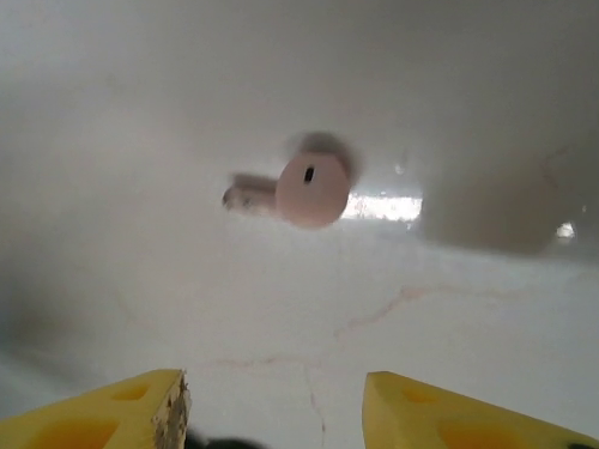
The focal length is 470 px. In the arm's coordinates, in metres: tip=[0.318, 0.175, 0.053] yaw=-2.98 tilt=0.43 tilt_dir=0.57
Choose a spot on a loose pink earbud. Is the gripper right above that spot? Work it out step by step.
Loose pink earbud: pixel (309, 189)
Going straight down, the gripper lands at: (332, 273)
Error right in the image ≈ -0.005 m
Error up in the image ≈ 0.029 m
Image right, in the arm's axes = (cos(yaw), sin(yaw)) = (cos(-2.98), sin(-2.98)) = (-0.987, -0.161)
Image up, in the arm's axes = (-sin(yaw), cos(yaw)) = (0.161, -0.987)
Move = error right · image right + error up · image up = -0.005 · (-0.987, -0.161) + 0.029 · (0.161, -0.987) = (0.010, -0.028) m
Goal = tip + move = (0.318, 0.175) + (0.010, -0.028) = (0.328, 0.147) m
Distance to move = √(0.010² + (-0.028)²) = 0.030 m
Lined up (within 0.02 m)? 0.030 ≥ 0.02, so no
